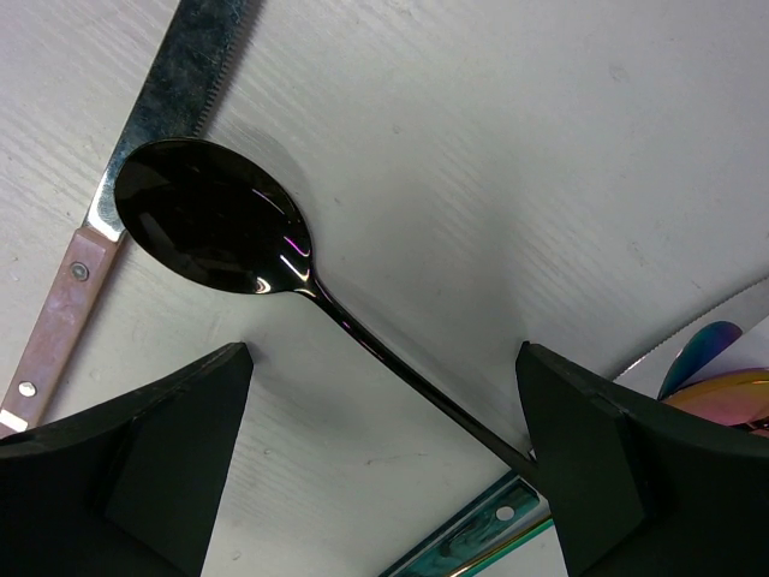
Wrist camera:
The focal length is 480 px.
The gripper's remaining advance to be level with the black spoon at (196, 203) is 1.1 cm.
To line up with the pink-handled knife at (183, 84), the gripper must shift left.
To line the gripper up with the iridescent spoon at (716, 335), it needs to move 10.4 cm right.
Along the gripper's pointing direction, the pink-handled knife at (183, 84) lies ahead of the fingertips by 3.7 cm.
In the pointing direction, the distance still to close between the jaws and the pinkish handle at (89, 257) is 1.2 cm.
